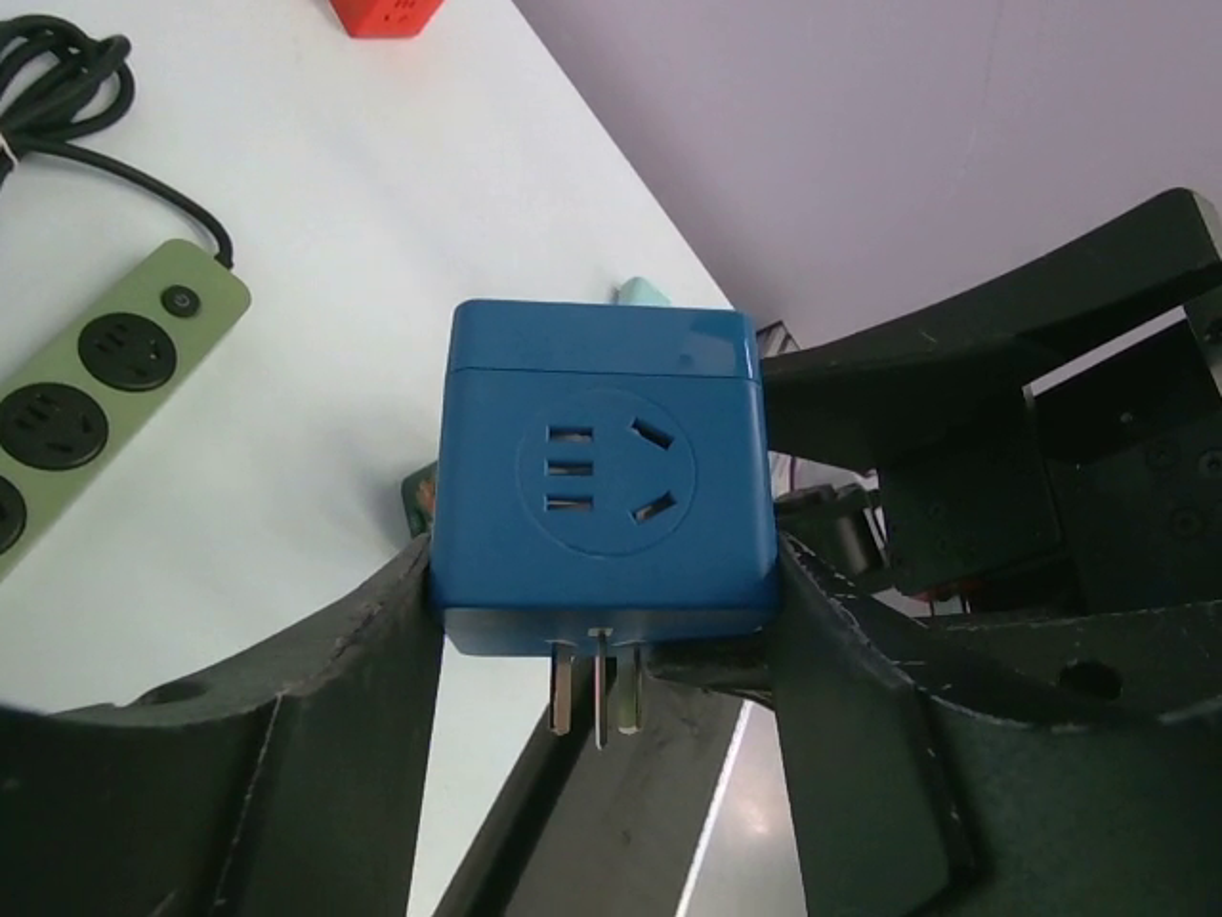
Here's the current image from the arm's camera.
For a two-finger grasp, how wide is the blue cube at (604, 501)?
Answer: It measures about 5.9 cm.
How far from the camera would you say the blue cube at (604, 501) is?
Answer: The depth is 13.1 cm.
